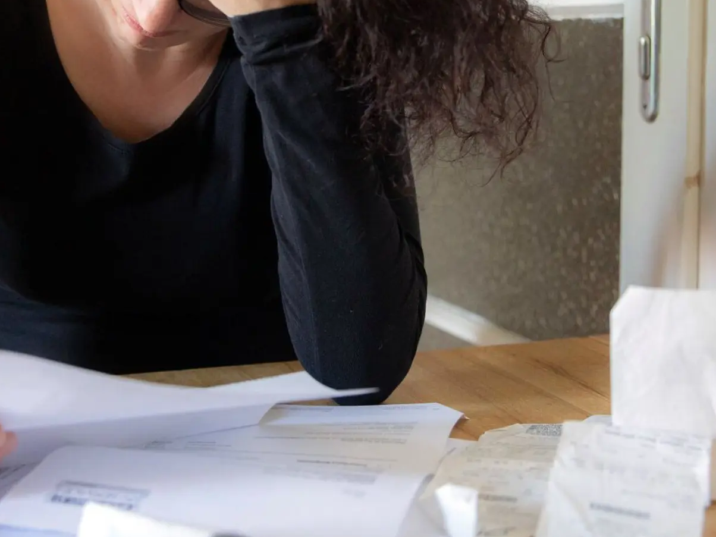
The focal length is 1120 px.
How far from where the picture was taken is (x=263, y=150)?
1.05 meters

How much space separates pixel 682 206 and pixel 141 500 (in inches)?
28.6

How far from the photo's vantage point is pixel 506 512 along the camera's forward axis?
1.98ft

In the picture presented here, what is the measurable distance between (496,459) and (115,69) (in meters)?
0.54

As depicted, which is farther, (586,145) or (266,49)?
(586,145)

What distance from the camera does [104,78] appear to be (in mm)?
1014

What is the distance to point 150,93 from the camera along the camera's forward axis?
40.7 inches

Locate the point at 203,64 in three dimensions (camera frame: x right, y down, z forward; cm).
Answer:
(-15, -19, 105)

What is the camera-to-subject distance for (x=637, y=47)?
1.20 meters

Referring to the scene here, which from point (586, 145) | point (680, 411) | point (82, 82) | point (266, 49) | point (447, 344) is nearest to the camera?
point (680, 411)

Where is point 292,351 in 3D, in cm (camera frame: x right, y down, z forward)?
(-7, 8, 115)

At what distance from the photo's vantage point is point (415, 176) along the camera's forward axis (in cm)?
109

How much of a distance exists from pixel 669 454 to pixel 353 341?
0.32 metres

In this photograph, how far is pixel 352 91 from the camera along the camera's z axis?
0.84m

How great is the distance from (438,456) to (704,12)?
2.05 ft

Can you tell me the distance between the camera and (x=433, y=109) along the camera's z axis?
0.90 meters

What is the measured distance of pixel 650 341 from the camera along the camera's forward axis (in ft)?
1.99

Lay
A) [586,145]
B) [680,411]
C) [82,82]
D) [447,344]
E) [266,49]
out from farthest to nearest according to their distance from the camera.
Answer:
[447,344]
[586,145]
[82,82]
[266,49]
[680,411]

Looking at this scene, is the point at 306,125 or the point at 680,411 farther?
the point at 306,125

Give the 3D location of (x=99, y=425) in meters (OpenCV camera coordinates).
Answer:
(-0.15, 0.09, 0.68)

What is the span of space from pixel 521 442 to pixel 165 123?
0.48 metres

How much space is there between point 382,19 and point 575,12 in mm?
630

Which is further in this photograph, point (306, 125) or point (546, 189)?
point (546, 189)
